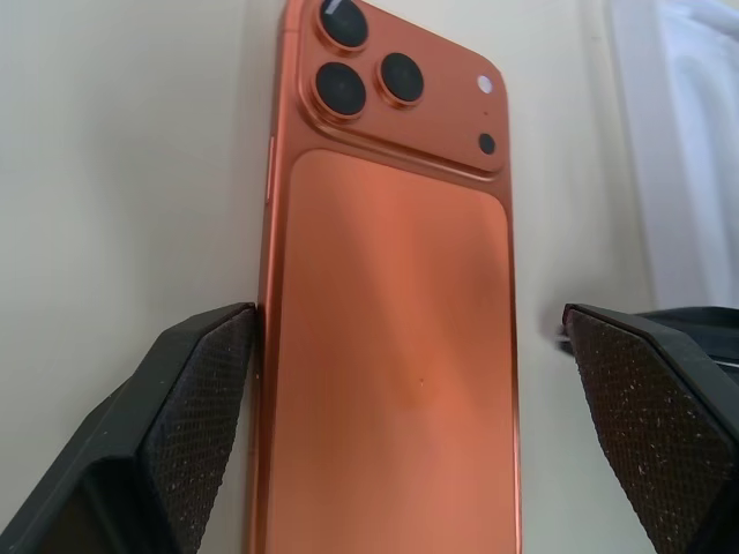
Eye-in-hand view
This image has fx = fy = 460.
> Let me know how far beyond the spot at pixel [333, 227] the spot at pixel [499, 137] sits along the viewing direction.
I'd say 1.4 in.
> Checking: how far is the spot at pixel [629, 24] from my camera right now?
Roughly 8.0 in from the viewpoint.
> I want to know how far the spot at pixel [260, 328] is from the spot at pixel [499, 137].
Around 3.6 in, point to point.
> How far from the camera would you say the spot at pixel [246, 481] is?
3.9 in.
> Taking 7 in as the threshold, is the spot at pixel [152, 188] beyond it from the camera?
nope
> Compute the depth of the spot at pixel [260, 328] in camera coordinates.
Its depth is about 3.9 in.
> Could you tell me how far apart the spot at pixel [246, 481] and the spot at pixel [629, 24] really are?
Estimated: 9.5 in.
